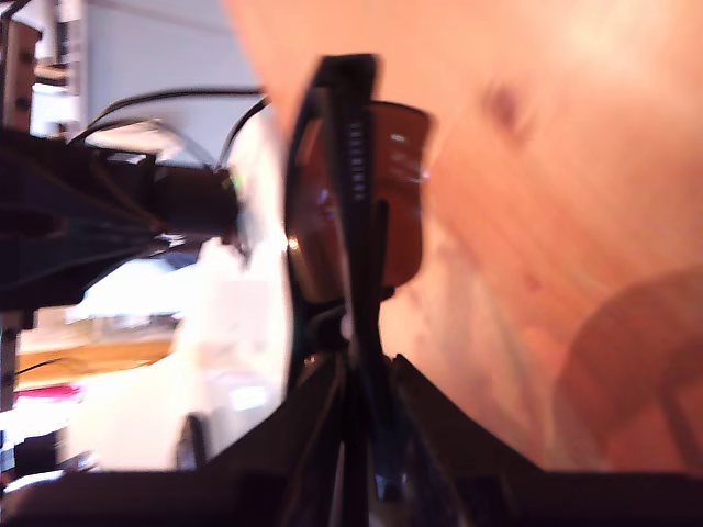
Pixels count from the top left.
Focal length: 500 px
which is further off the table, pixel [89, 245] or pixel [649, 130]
Pixel [89, 245]
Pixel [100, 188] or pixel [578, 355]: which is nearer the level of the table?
Pixel [578, 355]
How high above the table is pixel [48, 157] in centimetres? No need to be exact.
15 cm
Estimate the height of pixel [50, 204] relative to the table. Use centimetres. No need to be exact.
15 cm
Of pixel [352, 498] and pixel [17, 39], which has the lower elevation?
Pixel [352, 498]
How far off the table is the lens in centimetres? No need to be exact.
15 cm
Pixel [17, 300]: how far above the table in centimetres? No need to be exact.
16 cm
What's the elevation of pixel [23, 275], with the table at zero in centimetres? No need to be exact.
16 cm
